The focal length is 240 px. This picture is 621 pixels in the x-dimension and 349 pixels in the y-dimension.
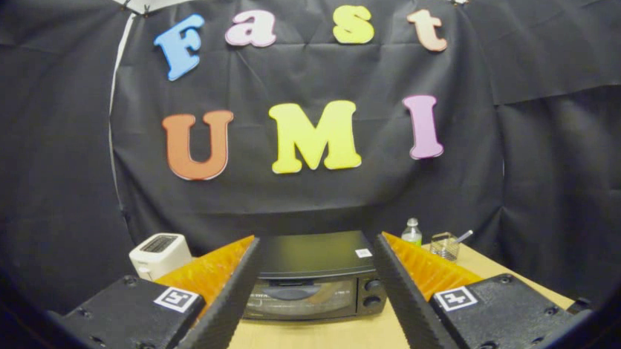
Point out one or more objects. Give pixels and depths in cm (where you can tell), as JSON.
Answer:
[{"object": "glass holder", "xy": [445, 244]}, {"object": "small clear bottle", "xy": [411, 232]}, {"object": "white toaster", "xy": [159, 253], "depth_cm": 52.2}, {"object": "black toaster oven", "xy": [315, 278], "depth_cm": 41.1}]

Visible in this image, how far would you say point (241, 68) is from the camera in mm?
875

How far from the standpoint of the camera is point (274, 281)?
40.5cm

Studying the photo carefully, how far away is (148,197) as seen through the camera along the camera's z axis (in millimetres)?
831

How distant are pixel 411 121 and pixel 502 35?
0.77 metres

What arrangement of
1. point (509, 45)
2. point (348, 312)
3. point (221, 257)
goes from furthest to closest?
point (509, 45) → point (348, 312) → point (221, 257)

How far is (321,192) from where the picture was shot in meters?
0.90

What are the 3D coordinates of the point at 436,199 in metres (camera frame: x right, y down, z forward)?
(0.531, 0.133, 0.933)

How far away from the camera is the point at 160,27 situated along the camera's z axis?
0.81 meters

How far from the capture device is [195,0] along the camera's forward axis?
2.656ft

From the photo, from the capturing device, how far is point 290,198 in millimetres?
897

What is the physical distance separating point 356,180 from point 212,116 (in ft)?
2.06

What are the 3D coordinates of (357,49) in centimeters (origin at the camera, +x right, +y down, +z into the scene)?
(20.1, -61.4, 90.1)

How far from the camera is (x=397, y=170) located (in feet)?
2.97

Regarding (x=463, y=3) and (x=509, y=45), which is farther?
(x=463, y=3)

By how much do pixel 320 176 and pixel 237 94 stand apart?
49.1cm

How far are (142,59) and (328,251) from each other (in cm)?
118.1

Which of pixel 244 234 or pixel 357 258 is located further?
pixel 244 234
